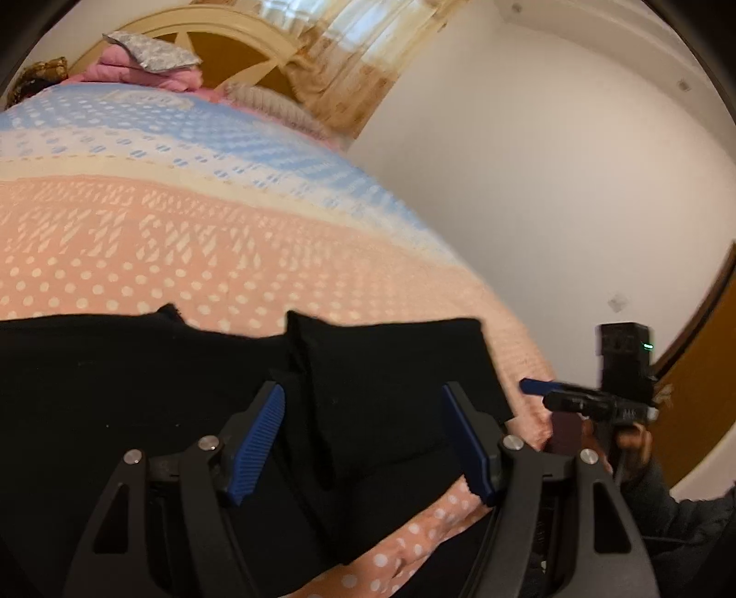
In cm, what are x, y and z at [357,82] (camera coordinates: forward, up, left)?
(138.1, 150.5, 1.7)

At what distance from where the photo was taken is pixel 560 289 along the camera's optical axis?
1.184m

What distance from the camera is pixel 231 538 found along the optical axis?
0.042 metres

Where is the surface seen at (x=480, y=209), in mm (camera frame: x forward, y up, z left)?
(1478, 619, -705)

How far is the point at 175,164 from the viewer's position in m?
0.300

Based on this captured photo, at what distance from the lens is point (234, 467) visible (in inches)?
2.59

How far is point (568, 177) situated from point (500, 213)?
0.498m

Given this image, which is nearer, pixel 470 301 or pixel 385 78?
pixel 470 301

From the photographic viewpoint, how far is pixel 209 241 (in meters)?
0.242

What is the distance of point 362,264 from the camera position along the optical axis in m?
0.396

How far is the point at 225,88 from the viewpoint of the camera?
3.351ft

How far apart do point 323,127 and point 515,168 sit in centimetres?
121.9

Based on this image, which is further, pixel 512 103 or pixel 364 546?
pixel 512 103

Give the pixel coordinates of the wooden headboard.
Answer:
(258,55)

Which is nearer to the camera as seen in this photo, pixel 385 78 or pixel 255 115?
pixel 255 115

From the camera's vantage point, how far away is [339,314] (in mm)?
279

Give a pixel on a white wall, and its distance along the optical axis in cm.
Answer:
[552, 184], 118.9 cm

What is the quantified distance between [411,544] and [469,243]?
162.1cm

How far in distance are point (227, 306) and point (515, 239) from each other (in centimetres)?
153.9
